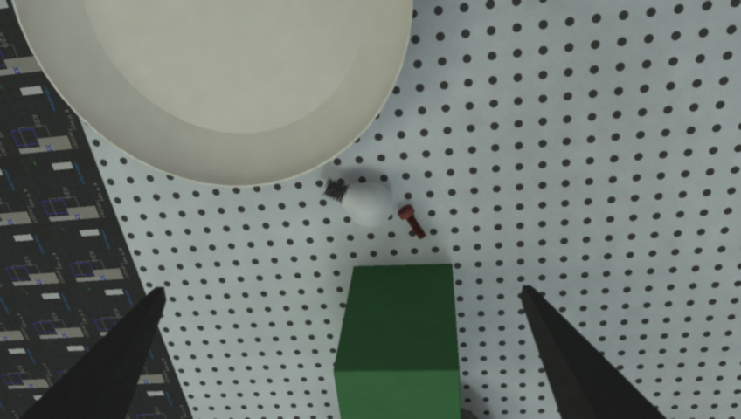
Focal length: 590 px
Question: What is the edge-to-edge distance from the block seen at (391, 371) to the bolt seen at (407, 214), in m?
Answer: 0.021 meters

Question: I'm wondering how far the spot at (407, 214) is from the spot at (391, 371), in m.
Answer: 0.090 meters

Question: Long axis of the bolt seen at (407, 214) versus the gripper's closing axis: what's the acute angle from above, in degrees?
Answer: 57 deg

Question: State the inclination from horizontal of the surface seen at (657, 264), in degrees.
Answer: 0 deg

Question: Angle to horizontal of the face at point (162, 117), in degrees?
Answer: 34 deg

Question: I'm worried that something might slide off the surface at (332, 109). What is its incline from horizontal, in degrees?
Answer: 35 deg

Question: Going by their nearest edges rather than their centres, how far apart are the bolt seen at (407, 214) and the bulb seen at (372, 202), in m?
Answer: 0.006 meters

